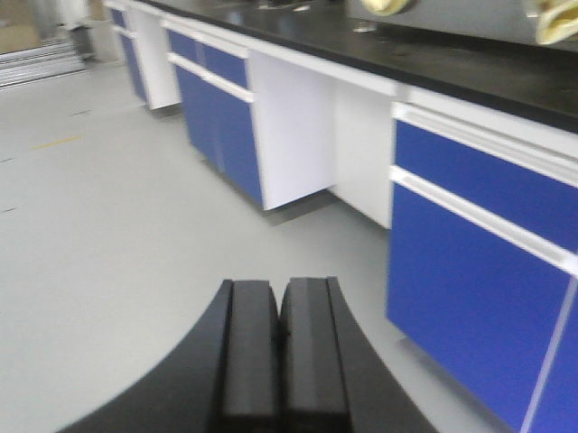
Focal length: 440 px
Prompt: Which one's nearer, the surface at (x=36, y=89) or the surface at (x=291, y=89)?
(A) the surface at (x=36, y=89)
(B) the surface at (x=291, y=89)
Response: (B)

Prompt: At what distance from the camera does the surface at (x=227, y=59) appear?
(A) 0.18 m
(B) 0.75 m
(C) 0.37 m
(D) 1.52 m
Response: (D)

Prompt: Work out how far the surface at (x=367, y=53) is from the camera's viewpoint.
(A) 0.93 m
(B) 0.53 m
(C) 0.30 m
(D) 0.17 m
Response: (A)

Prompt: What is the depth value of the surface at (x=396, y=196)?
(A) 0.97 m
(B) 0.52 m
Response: (A)

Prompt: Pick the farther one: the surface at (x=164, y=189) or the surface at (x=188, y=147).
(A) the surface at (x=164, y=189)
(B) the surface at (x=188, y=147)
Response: (B)

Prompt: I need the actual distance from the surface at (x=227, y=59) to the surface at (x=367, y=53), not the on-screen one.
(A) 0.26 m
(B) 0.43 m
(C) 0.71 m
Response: (C)

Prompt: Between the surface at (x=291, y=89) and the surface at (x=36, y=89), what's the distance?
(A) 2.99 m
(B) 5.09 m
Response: (A)

